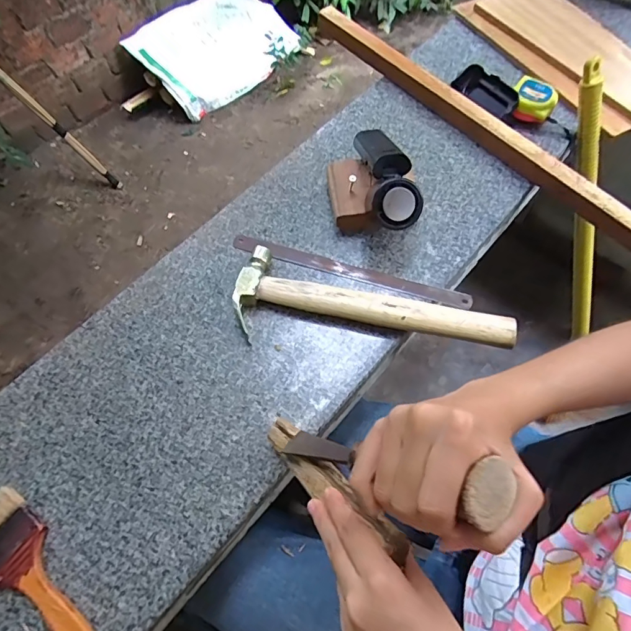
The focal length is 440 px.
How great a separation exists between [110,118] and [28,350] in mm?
1200

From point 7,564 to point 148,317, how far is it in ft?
0.890

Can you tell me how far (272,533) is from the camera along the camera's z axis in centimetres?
52.4

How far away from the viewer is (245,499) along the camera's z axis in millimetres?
433

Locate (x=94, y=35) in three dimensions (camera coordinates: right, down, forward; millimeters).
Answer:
(-973, -1230, 1930)

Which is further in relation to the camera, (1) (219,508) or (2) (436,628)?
(1) (219,508)

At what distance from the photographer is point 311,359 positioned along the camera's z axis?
49.9cm

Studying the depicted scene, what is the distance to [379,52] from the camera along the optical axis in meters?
0.700

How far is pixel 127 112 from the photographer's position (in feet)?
6.987

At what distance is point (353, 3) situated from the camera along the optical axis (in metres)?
2.292

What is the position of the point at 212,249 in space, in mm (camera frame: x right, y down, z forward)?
(-134, -86, 573)

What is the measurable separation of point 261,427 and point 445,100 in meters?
0.530

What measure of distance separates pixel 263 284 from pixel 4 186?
205.6 centimetres

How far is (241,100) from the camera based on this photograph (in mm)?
2200

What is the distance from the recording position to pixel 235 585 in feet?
1.556

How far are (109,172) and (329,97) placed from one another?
3.659ft

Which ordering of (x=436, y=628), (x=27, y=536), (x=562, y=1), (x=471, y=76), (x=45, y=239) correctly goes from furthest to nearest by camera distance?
(x=45, y=239), (x=562, y=1), (x=471, y=76), (x=27, y=536), (x=436, y=628)

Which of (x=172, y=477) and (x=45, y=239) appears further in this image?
(x=45, y=239)

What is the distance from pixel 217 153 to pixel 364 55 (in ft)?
4.728

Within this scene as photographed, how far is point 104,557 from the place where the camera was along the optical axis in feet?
1.359

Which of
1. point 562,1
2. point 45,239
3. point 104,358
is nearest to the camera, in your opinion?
point 104,358

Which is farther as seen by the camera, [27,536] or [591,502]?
[27,536]

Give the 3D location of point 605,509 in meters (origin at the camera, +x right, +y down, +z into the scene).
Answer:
(0.223, 0.149, 0.338)
